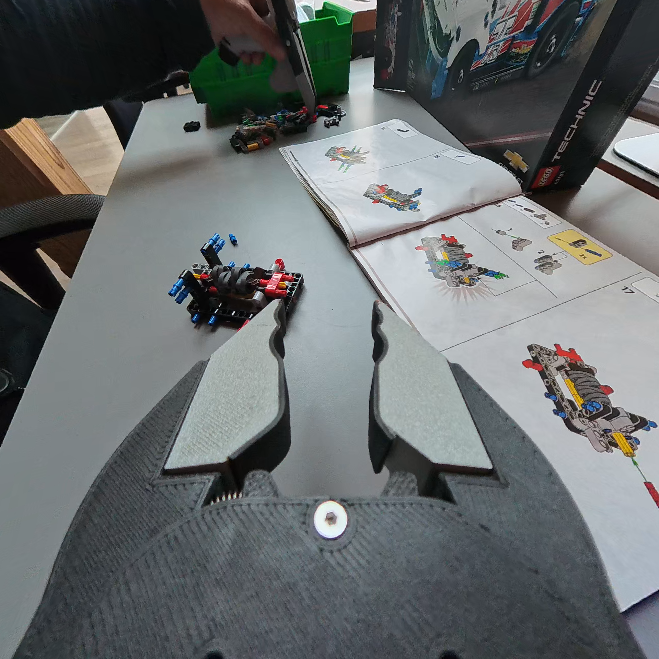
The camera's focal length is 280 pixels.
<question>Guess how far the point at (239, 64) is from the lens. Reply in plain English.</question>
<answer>Looking through the camera, the point at (239, 64) is about 46.6 cm away.</answer>
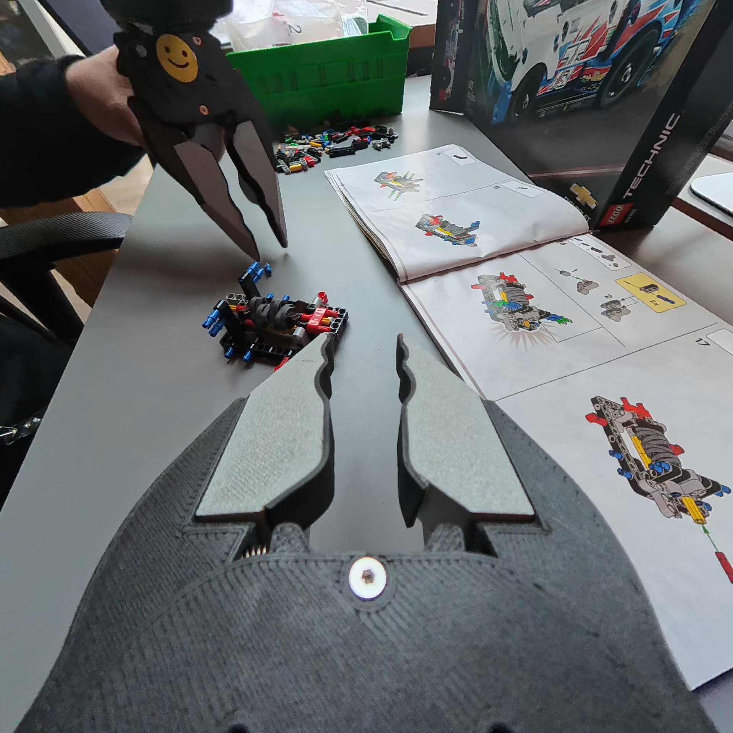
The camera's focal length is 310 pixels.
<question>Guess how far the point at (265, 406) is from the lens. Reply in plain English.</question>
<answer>Looking through the camera, the point at (265, 406) is about 9.1 cm away.</answer>
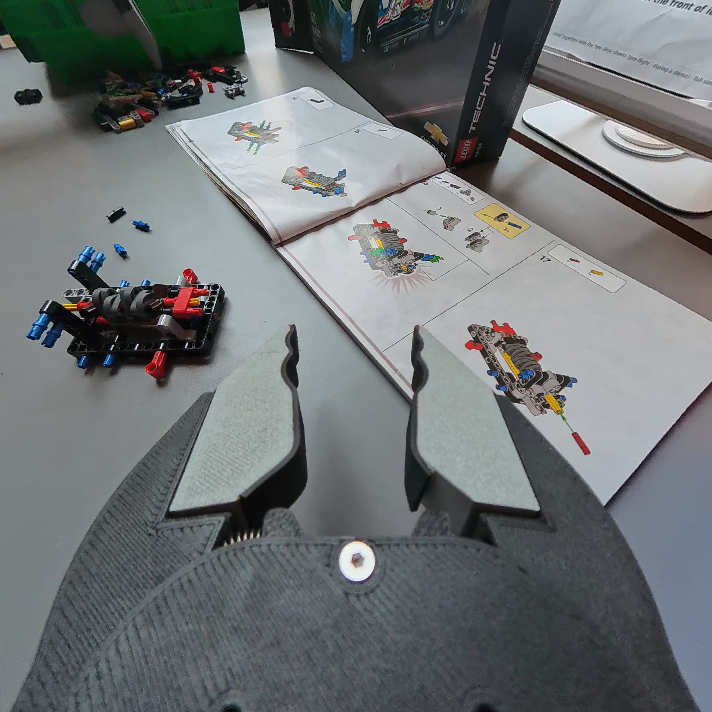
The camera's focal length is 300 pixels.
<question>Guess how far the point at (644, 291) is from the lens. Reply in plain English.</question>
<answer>Looking through the camera, the point at (644, 291) is about 21.4 cm away.</answer>
